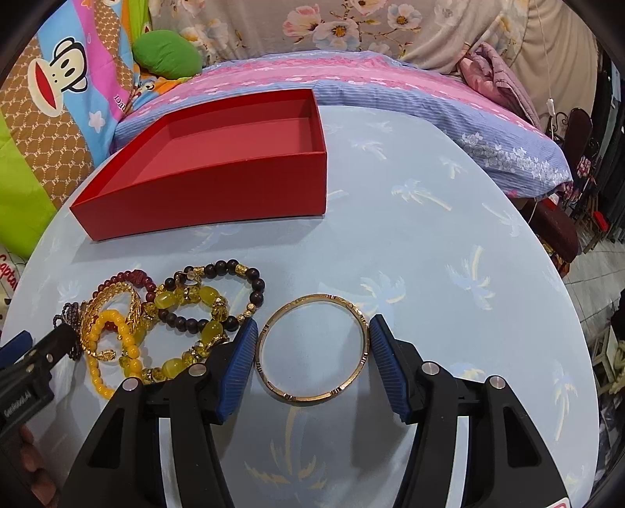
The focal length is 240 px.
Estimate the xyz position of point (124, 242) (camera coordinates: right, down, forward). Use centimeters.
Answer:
(-17.2, -1.9, 17.1)

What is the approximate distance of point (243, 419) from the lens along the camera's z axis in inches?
3.75

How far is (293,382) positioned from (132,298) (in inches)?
4.36

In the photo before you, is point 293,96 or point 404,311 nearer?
point 404,311

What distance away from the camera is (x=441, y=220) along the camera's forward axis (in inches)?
6.83

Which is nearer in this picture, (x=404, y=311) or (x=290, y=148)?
(x=404, y=311)

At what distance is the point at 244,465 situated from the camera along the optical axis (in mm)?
80

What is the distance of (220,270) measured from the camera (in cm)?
14.6

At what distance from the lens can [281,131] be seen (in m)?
0.285

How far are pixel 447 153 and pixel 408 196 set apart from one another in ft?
0.459

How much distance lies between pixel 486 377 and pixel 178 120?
1.539ft

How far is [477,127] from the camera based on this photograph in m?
0.368

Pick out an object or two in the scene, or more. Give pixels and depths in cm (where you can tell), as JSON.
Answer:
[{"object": "bare red box", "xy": [218, 195], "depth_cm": 15.3}, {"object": "rose-gold bangle", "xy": [312, 349]}, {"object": "worktop", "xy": [429, 254], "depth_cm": 15.2}]

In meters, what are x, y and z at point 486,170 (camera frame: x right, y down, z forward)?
(0.393, -0.209, 0.417)

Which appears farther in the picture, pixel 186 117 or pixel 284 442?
pixel 186 117

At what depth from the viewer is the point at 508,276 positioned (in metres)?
0.139

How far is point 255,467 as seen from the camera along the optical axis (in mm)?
80

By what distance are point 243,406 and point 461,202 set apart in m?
0.230
